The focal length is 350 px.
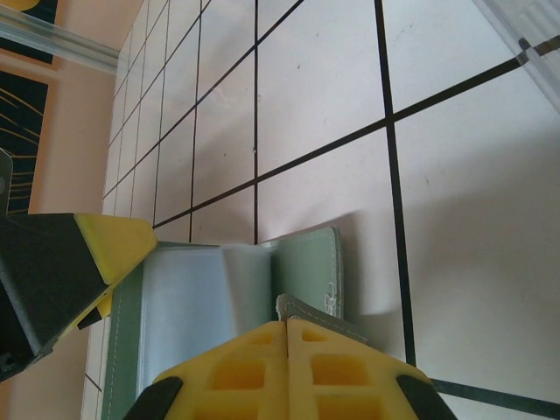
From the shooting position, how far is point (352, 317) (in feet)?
0.48

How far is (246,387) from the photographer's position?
0.238ft

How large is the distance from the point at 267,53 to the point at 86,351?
626 millimetres

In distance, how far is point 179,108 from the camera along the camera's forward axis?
35.5cm

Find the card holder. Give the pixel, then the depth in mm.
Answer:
(306,263), 167 mm

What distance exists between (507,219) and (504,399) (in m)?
0.05

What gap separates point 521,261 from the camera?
0.10 meters

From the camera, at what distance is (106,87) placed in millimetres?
728

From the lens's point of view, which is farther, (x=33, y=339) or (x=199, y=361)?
(x=33, y=339)

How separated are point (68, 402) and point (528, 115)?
2.463 feet

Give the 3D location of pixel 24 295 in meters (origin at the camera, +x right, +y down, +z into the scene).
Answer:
(-0.102, 0.033, 0.137)

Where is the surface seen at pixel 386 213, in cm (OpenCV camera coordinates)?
(4.3, 0.0, 13.8)

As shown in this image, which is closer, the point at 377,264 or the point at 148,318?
the point at 377,264

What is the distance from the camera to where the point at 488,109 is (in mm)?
112

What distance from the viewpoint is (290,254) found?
178mm

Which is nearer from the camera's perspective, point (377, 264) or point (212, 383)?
point (212, 383)

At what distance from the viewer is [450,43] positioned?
12.5cm

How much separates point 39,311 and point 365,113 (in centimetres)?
16.0
